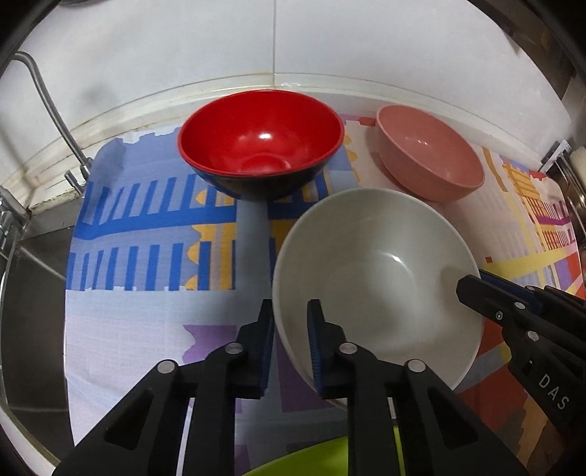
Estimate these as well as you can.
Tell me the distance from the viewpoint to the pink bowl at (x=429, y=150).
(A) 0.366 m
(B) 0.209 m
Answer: (B)
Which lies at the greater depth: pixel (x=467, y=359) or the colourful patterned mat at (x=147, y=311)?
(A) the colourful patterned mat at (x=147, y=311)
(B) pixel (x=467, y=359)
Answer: (A)
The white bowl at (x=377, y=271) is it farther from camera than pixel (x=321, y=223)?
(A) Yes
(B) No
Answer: (A)
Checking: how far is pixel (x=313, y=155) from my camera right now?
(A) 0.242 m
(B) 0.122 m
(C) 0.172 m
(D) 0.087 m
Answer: (C)
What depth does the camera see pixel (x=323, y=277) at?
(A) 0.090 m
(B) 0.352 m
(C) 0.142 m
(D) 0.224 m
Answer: (C)
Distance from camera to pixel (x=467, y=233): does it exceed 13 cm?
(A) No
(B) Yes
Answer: (B)
